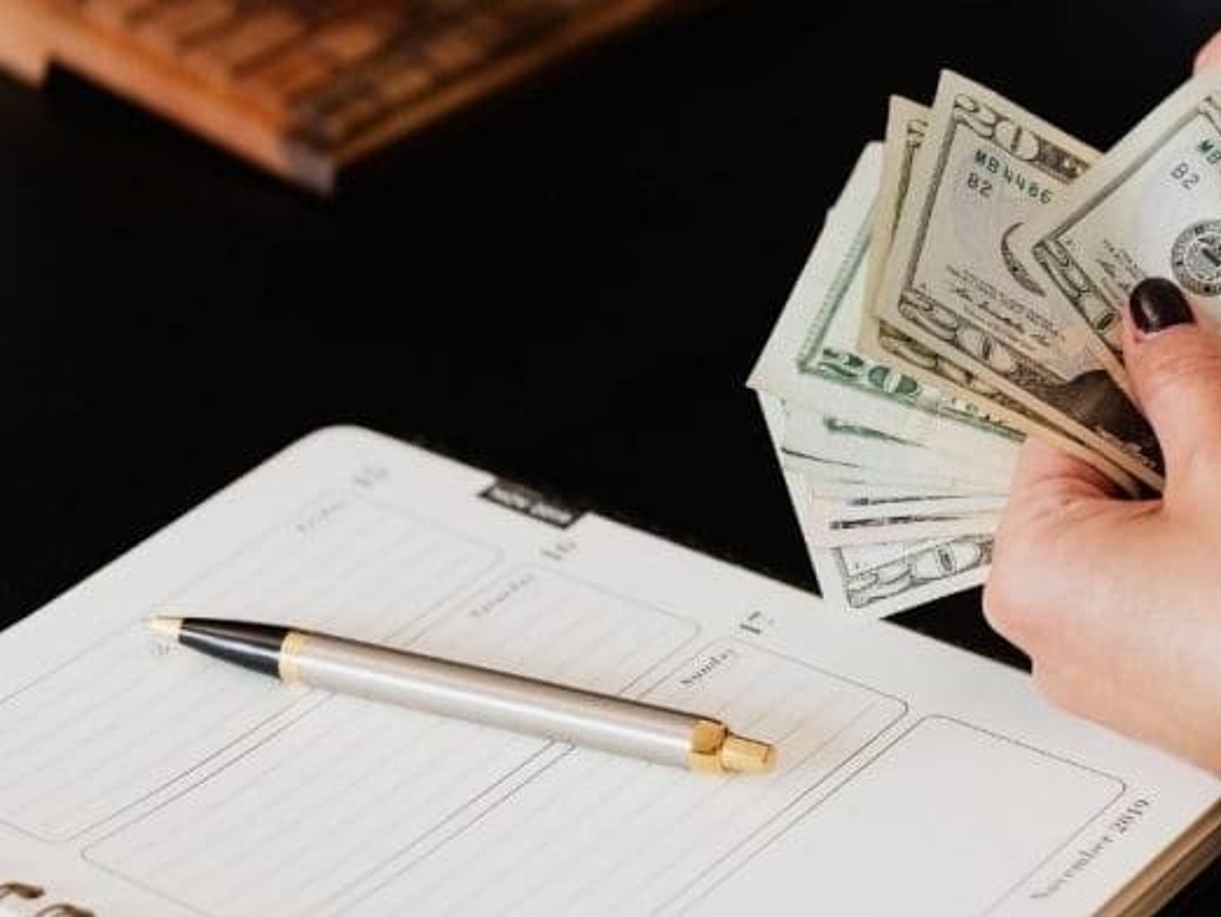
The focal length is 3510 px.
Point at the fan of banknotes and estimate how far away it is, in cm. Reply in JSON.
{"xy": [1044, 298], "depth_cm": 76.1}
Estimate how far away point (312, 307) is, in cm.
90.5
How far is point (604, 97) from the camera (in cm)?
100.4
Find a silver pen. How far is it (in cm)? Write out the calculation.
Position in the image: (471, 695)
Opposite edges: (150, 623), (768, 756)
Span in the image = √((768 − 150)² + (756 − 623)²) = 632 px
Actual span ≈ 12.9 cm
Depth = focal length × actual span / span in the image = 3510 × 12.9 / 632 = 71.6 cm
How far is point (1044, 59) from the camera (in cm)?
101.2
